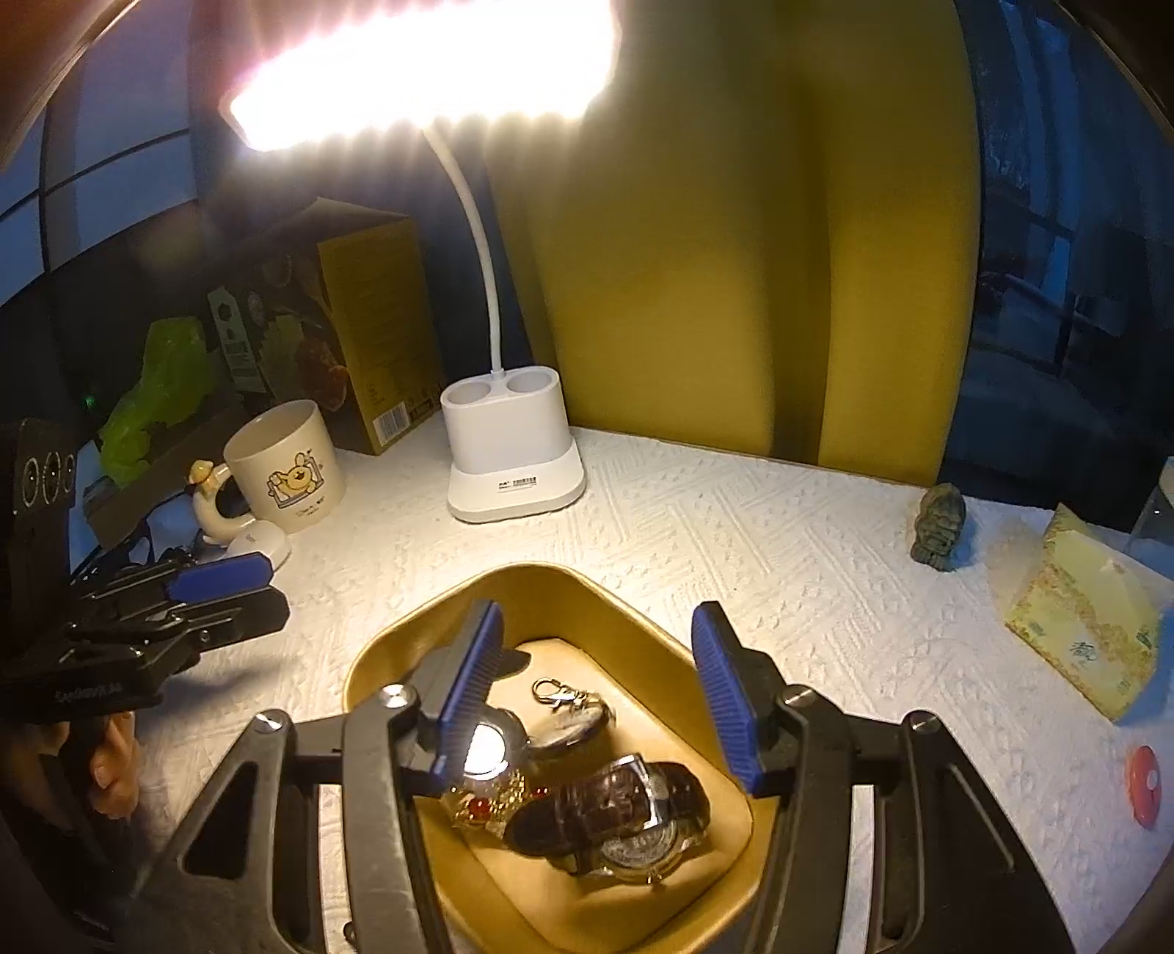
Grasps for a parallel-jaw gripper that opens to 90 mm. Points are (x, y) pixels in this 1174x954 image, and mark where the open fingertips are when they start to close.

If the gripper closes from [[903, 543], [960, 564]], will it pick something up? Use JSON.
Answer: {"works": true}

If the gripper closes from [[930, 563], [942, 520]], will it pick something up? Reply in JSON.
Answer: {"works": false, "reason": "finger_hits_object"}

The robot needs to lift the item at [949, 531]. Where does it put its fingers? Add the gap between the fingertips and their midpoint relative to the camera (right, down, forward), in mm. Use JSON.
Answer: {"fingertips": [[899, 534], [966, 528]], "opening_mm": 63, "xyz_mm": [230, 28, 240]}

